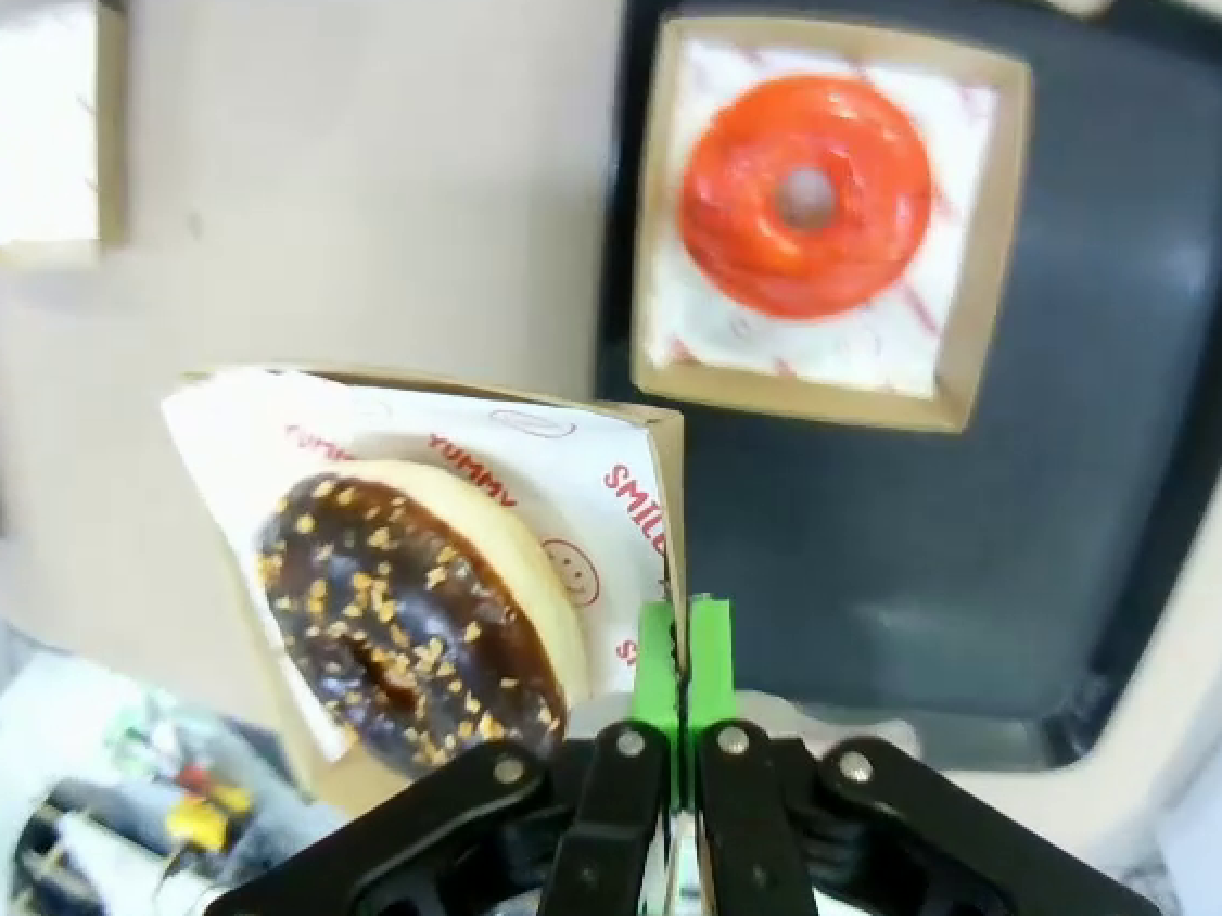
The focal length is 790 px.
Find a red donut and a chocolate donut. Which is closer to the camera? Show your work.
Red donut: pixel (808, 194), depth ≈ 26.6 cm
Chocolate donut: pixel (409, 617), depth ≈ 14.7 cm
Compare the depths: 14.7 < 26.6
Closer to the camera: chocolate donut
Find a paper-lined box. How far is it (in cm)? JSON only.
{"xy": [626, 467], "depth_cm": 14.3}
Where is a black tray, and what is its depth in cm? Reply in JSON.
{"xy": [1188, 333], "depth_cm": 29.9}
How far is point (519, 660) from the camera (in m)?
0.147
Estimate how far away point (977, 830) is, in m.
0.081
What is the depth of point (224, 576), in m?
0.432
